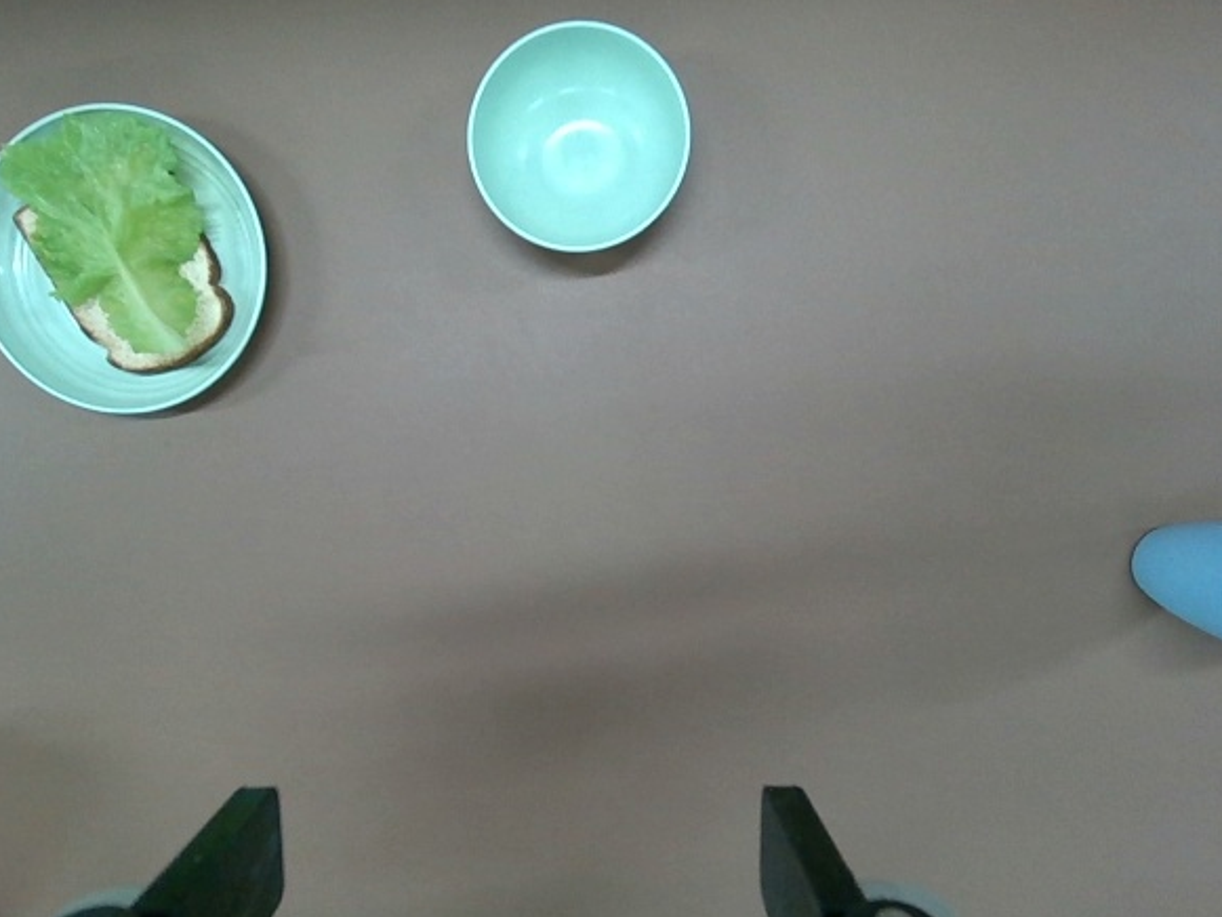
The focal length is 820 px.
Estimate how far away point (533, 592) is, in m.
0.570
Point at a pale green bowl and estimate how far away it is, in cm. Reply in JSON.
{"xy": [579, 114], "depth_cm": 51.9}
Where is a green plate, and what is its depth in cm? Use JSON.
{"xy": [28, 320], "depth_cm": 54.4}
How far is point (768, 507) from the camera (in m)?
0.560
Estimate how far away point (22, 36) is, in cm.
53.6
